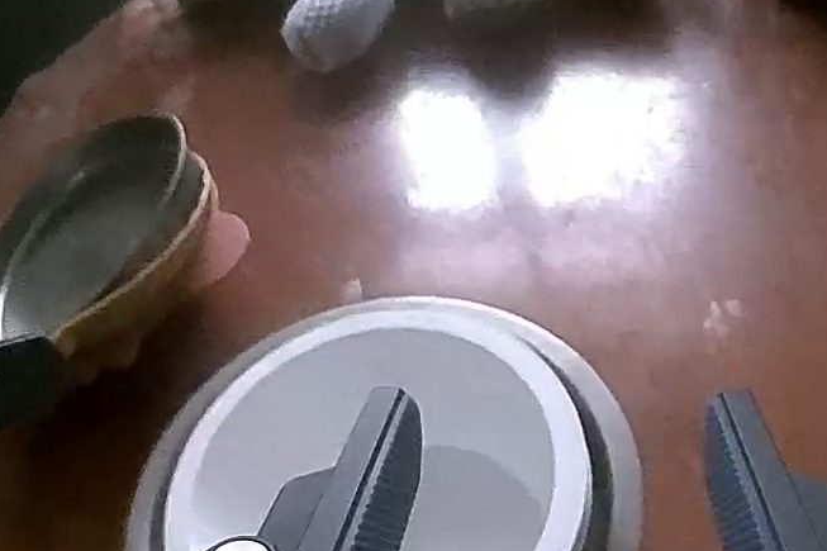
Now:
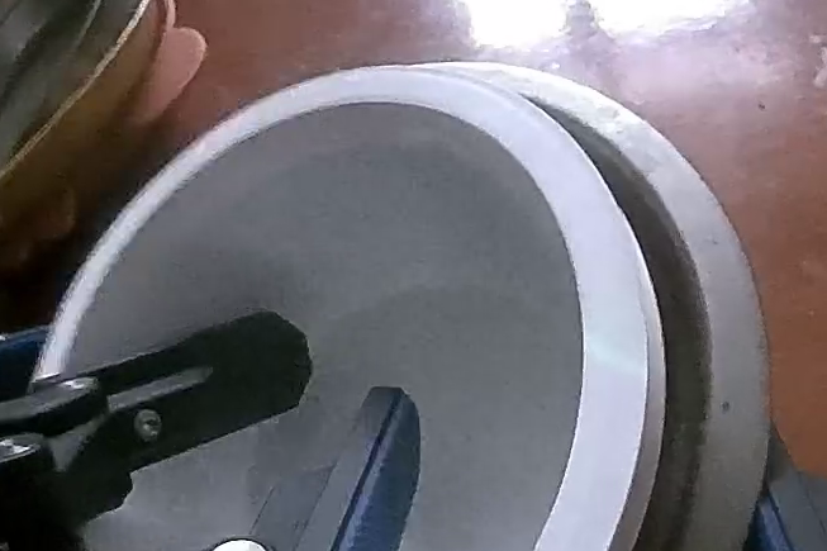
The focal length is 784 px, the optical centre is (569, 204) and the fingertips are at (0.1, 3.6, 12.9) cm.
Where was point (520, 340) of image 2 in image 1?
[492, 480]
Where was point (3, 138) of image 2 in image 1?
[54, 267]
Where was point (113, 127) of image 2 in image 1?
[172, 288]
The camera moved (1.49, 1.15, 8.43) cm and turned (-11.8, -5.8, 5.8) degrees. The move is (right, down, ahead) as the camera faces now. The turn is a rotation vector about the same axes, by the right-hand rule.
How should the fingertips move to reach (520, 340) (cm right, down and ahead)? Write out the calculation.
Same point in image 1: (492, 480)
Lens distortion: small
Corrected for the turn = (492, 480) rotated by (11.8, 5.8, -5.8) degrees = (592, 310)
Disparity in x = 592 - 520 = 72 px
Pixels from centre = 592 - 569 = 23 px
Depth = (focal length * move right - pixels from centre * move ahead) / disparity = (784 * 1.49 - 23 * 8.43) / 72 = (1168.16 - 193.89) / 72 = 974.27 / 72 = 13.5 cm
Right of the camera = (x - centre x) * depth / focal length = (520 - 569) * 13.5 / 784 = -0.8 cm
Down from the camera = (y - centre y) * depth / focal length = (340 - 204) * 13.5 / 784 = 2.3 cm
Offset = (right, down, depth) - fingertips = (-0.8, 2.3, 13.5) - (0.1, 3.6, 12.9) = (-0.9, -1.3, 0.6) cm
Is that point where the fingertips would close? maybe
